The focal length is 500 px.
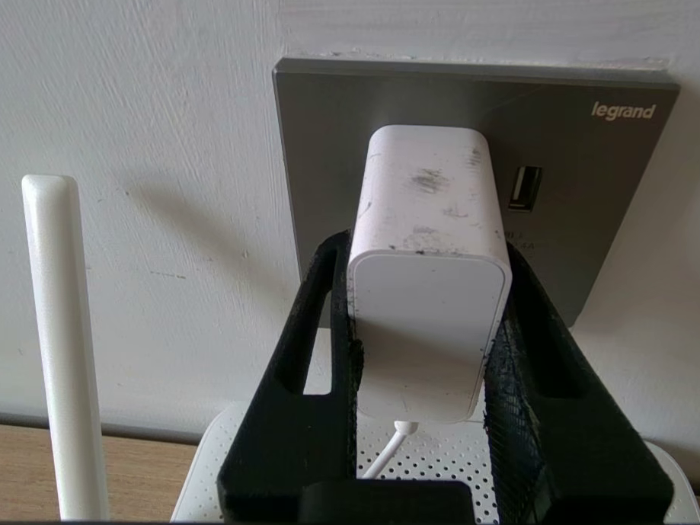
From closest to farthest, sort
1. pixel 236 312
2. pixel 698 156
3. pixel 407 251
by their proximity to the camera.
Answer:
pixel 407 251, pixel 698 156, pixel 236 312

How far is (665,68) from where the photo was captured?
12.7 centimetres

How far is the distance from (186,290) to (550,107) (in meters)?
0.147

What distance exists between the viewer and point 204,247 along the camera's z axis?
182 mm

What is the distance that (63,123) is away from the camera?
153 mm

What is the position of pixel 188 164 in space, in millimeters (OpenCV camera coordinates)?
(-51, -31, 158)

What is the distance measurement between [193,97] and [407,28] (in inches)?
2.48

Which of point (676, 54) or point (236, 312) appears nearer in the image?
point (676, 54)

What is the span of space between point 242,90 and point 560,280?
11.2 cm

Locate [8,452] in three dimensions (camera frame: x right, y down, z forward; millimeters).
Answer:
(-167, 94, 247)

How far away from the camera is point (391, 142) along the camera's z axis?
0.397 feet

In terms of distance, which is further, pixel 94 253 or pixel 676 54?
pixel 94 253

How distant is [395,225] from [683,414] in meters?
0.208

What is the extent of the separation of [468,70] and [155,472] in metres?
0.255

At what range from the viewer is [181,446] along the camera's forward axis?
0.277 m

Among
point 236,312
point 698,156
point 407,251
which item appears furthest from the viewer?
point 236,312

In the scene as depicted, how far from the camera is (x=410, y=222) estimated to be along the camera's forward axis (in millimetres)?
99

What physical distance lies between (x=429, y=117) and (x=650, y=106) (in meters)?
0.053

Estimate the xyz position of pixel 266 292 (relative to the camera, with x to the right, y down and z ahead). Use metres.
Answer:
(-0.032, 0.012, 0.195)

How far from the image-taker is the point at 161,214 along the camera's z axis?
0.173 m

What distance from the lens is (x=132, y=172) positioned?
6.39 inches

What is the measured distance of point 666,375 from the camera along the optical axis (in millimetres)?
205

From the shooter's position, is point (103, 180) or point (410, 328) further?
point (103, 180)
